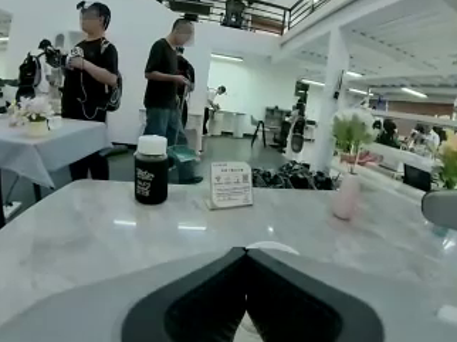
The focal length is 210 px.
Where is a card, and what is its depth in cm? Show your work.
Location: (230, 183)
Edges: (209, 186), (252, 183)
Apparent size = sqrt((252 - 209)**2 + (186 - 183)**2) = 43 px
Physical size ~ 11.4 cm
Depth = focal length * physical size / apparent size = 210 * 11.4 / 43 = 55.7 cm
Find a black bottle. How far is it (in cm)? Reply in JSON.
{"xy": [152, 172], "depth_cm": 46.5}
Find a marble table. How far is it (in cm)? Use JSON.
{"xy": [63, 210], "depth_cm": 37.1}
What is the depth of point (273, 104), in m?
5.64
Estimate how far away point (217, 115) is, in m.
5.48
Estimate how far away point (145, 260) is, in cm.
30.5
